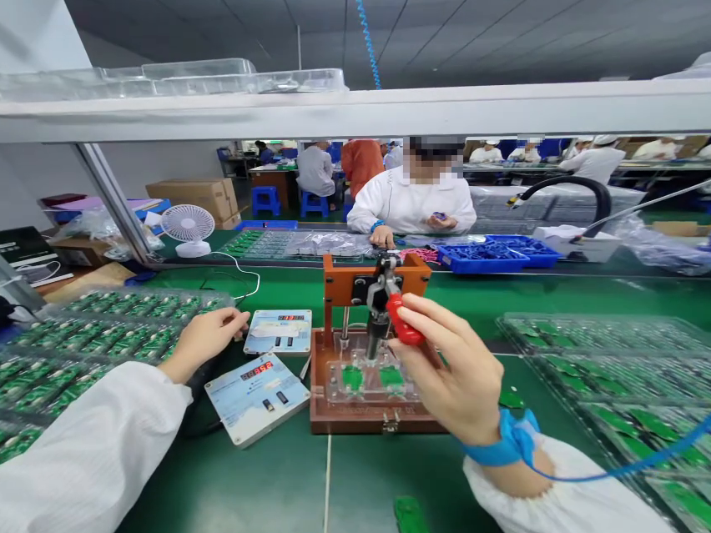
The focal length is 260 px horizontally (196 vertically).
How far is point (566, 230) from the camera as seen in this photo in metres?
0.99

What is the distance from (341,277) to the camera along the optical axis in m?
0.31

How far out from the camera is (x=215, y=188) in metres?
1.93

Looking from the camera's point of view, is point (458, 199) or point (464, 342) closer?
point (464, 342)

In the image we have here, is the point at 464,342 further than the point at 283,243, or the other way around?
the point at 283,243

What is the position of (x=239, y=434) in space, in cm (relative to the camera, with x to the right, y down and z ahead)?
(-14.7, 28.0, 31.9)

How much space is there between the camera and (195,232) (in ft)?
2.67

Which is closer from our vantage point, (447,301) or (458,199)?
(447,301)

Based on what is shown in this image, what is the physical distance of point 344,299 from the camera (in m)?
0.33

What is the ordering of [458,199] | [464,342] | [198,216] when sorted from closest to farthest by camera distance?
1. [464,342]
2. [198,216]
3. [458,199]

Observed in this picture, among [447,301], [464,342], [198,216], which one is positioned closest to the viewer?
[464,342]

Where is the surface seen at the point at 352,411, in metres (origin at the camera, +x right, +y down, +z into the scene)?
(-0.007, 0.239, 0.337)

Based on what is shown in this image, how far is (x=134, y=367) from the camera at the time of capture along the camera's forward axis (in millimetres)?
268

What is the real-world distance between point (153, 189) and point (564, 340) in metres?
2.56

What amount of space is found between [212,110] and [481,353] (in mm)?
403

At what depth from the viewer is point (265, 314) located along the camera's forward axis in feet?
1.74

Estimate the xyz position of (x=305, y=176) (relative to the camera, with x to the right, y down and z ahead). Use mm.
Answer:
(-651, -1530, 3225)

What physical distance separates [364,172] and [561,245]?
212.0 centimetres

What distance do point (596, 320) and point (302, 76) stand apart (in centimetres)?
78.6

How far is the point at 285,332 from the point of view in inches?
18.99

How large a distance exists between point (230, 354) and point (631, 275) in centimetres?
138.3

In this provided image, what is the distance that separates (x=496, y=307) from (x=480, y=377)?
3.022ft

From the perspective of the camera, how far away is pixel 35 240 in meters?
0.57
